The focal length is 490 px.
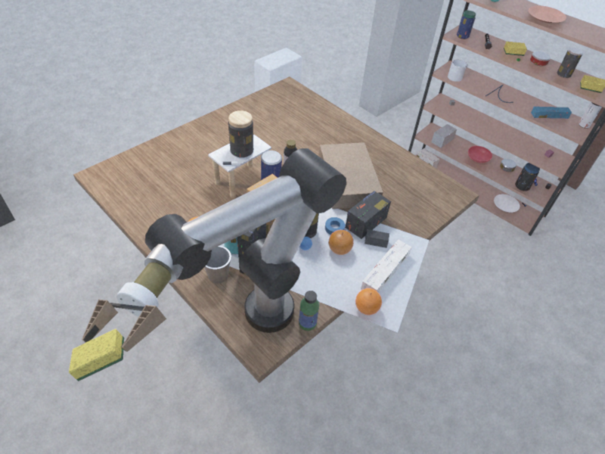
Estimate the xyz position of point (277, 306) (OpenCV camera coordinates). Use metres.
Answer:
(-0.061, 0.198, 1.205)

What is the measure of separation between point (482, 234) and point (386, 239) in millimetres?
1538

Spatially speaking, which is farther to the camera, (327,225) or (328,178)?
(327,225)

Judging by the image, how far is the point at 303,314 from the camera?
1.197 meters

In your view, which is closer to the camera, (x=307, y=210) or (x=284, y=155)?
(x=307, y=210)

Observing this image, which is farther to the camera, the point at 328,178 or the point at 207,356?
the point at 207,356

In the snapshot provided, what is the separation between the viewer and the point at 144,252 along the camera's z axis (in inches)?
54.70

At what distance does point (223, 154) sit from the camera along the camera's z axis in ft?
4.924

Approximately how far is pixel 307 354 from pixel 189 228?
4.407 ft

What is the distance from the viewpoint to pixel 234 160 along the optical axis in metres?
1.487

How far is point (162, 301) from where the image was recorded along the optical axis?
2.343 m

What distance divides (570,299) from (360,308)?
5.702 feet

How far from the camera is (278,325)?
121.7cm

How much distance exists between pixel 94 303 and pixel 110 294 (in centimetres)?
7.8

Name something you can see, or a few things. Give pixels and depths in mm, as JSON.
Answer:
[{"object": "box", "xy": [386, 266], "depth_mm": 1351}, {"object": "sponge", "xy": [97, 355], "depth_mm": 847}, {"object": "bottle", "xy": [308, 311], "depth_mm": 1180}]

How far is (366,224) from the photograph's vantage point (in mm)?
1423

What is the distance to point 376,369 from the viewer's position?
85.38 inches

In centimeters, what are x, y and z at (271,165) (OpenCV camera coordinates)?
(-9.4, -18.9, 149.2)
